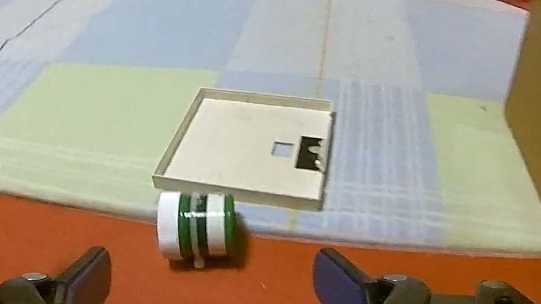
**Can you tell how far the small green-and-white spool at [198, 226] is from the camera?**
Somewhere near 19.0 cm.

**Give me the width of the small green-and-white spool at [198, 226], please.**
Close to 3.3 cm.

